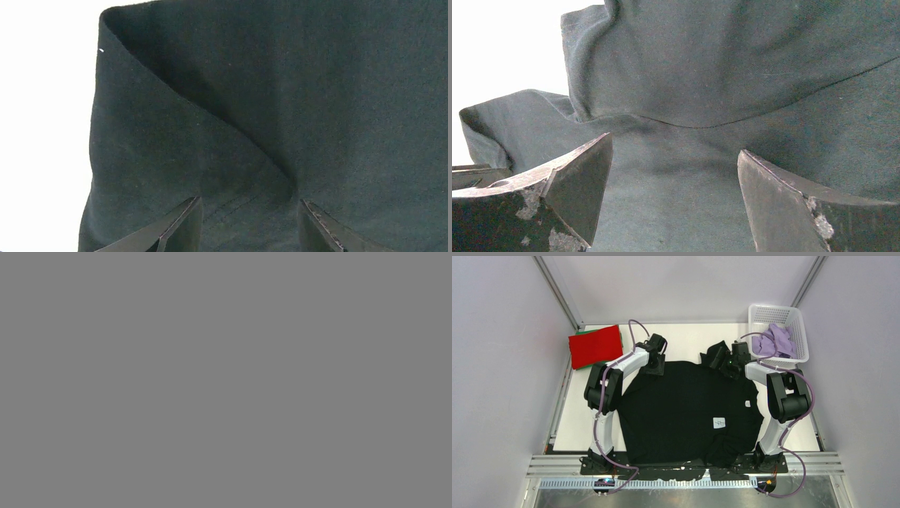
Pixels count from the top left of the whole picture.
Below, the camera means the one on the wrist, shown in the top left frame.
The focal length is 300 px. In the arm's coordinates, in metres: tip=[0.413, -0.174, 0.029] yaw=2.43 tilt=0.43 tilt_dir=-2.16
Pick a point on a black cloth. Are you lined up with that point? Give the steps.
Black cloth: pixel (374, 103)
Spot straight below the gripper: (248, 193)
Gap right in the image ≈ 0.057 m
Gap up in the image ≈ 0.049 m
Image right, in the arm's axes = (cos(yaw), sin(yaw)) = (cos(2.43), sin(2.43)) = (-0.757, 0.653)
Image up, in the arm's axes = (-sin(yaw), cos(yaw)) = (-0.653, -0.757)
Move = gap right * image right + gap up * image up = 0.057 * (-0.757, 0.653) + 0.049 * (-0.653, -0.757) = (-0.075, 0.000) m
New position = tip + move = (0.413, -0.174) + (-0.075, 0.000) = (0.338, -0.174) m
Distance to move = sqrt((-0.075)^2 + 0.000^2) = 0.075 m
Lined up (within 0.02 m)? 0.075 >= 0.02, so no
